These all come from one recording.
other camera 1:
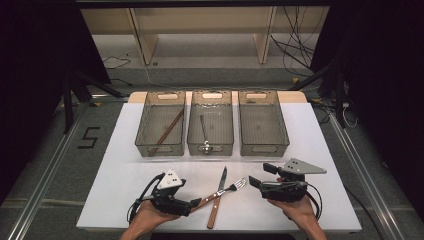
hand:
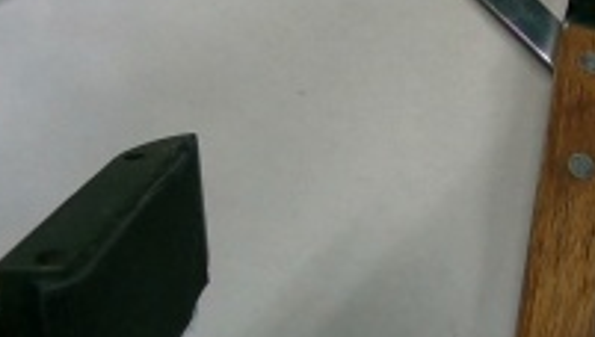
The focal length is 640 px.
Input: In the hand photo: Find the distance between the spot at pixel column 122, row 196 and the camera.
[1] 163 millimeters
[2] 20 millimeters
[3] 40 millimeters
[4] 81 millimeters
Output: [4]
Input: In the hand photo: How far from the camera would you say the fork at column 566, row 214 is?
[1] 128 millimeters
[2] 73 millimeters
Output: [1]
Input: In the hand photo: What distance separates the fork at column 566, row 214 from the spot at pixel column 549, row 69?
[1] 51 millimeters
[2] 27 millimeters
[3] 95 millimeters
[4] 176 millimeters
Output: [1]
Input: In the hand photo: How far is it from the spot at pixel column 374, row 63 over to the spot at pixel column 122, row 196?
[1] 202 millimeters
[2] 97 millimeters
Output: [2]
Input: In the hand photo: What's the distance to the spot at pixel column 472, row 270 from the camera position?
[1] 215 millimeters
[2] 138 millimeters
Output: [2]
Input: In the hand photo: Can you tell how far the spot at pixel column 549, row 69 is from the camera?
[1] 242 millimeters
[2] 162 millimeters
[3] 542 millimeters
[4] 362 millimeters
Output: [2]
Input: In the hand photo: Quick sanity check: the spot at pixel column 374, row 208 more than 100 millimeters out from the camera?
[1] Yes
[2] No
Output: [1]
